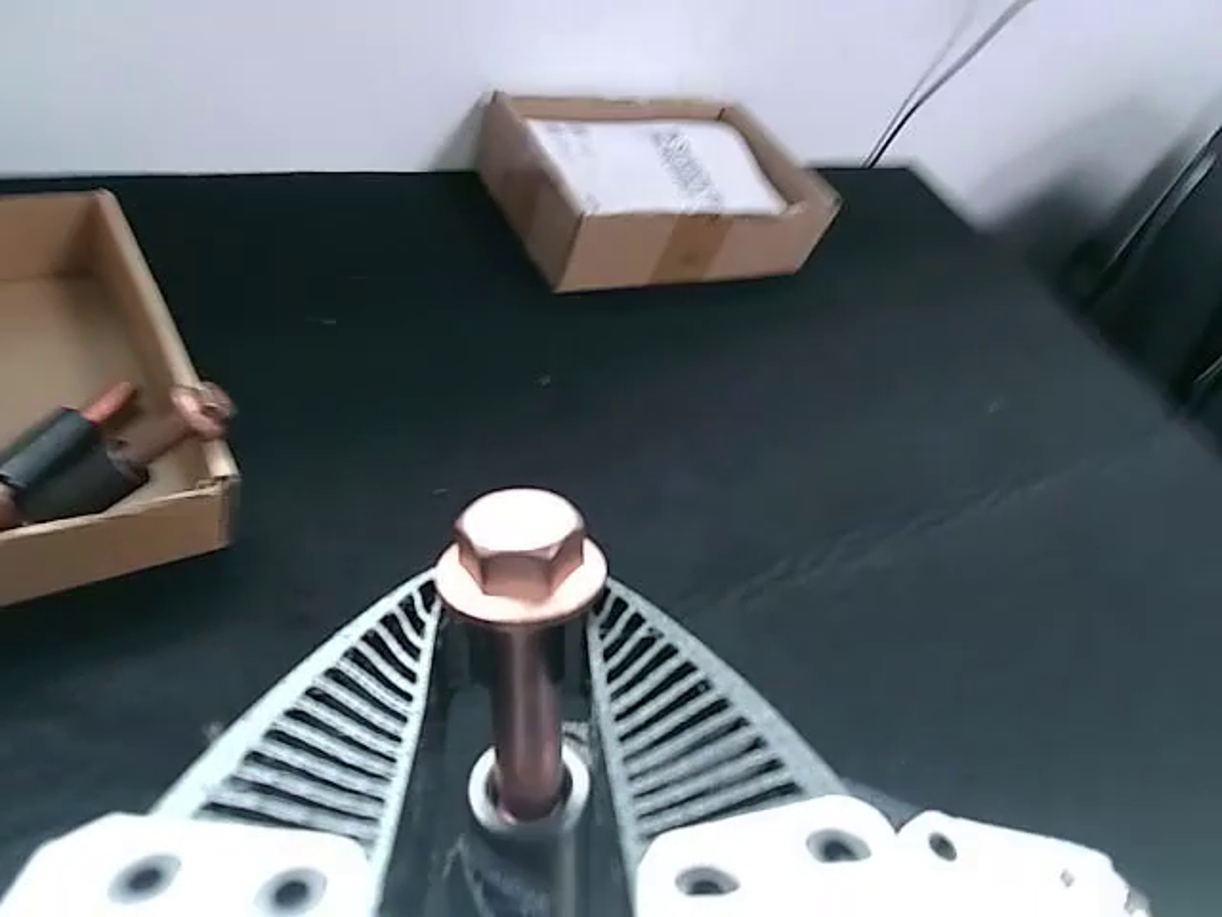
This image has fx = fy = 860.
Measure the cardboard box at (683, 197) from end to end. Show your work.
True size ≈ 20.3 cm
Endpoints: (490, 191), (839, 202)
Apparent size = √((839 − 490)² + (202 − 191)²) = 349 px
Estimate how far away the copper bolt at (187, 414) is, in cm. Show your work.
True size ≈ 3.4 cm
Endpoints: (125, 440), (228, 399)
Apparent size = √((228 − 125)² + (440 − 399)²) = 111 px
Depth = focal length × true size / apparent size = 860 × 3.4 / 111 = 26.3 cm
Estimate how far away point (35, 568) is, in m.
0.249
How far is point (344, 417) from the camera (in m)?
0.350
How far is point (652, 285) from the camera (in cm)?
48.2
